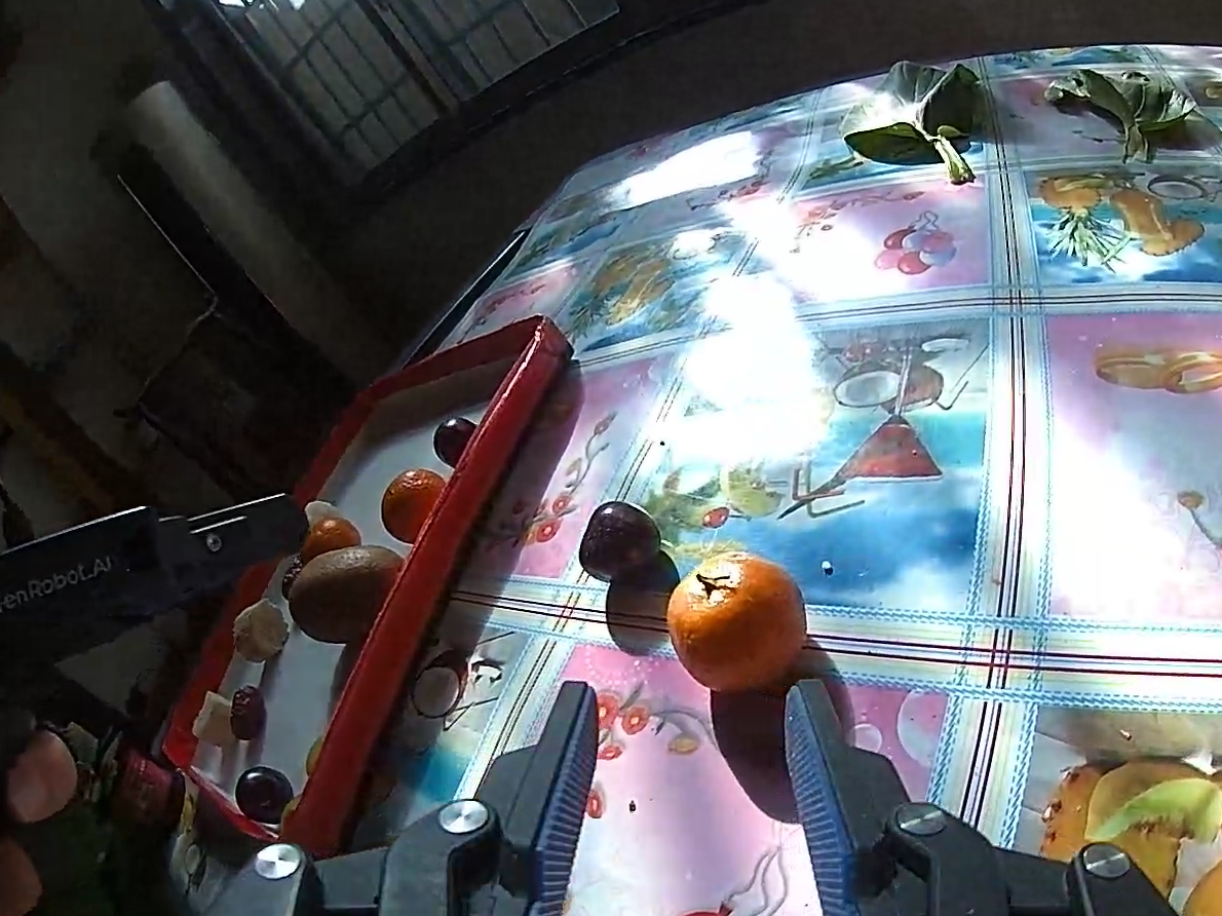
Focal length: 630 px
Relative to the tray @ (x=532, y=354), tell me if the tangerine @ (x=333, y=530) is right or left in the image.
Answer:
Left.
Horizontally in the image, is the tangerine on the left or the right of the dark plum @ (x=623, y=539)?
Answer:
Left.
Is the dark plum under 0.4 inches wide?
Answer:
No.
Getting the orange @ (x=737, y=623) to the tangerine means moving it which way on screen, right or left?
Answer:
Left.
